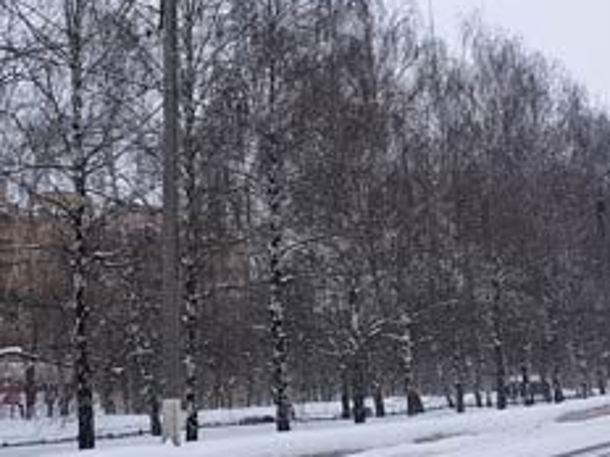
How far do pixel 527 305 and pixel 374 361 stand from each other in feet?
23.7

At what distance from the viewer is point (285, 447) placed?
22429 mm

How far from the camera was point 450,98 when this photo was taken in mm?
49031

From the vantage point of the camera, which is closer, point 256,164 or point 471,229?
point 256,164

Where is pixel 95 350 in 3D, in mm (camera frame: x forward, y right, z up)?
(54171, -9342, -5433)

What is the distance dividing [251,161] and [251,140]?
3.23 feet

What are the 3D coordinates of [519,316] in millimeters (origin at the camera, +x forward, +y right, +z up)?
(52063, 9550, -3902)

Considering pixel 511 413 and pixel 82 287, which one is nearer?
pixel 82 287

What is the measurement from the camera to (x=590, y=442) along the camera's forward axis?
92.0 ft

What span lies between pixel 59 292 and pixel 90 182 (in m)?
10.2

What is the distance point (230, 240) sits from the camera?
3342 cm

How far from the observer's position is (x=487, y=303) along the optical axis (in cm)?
4830

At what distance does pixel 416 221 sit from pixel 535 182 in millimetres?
9901

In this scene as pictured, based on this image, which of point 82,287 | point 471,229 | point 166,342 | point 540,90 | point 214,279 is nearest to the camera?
point 166,342

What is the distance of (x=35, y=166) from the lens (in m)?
21.7

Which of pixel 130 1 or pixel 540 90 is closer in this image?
pixel 130 1

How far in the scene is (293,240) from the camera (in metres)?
36.4

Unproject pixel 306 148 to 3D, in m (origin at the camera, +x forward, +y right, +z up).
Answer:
(35.38, 0.05, 2.43)

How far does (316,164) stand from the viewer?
36.1 meters

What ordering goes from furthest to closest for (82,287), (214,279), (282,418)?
(214,279), (282,418), (82,287)

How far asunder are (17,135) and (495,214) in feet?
81.5

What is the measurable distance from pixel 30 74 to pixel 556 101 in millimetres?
40382

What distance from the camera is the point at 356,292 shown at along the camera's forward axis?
40843 mm
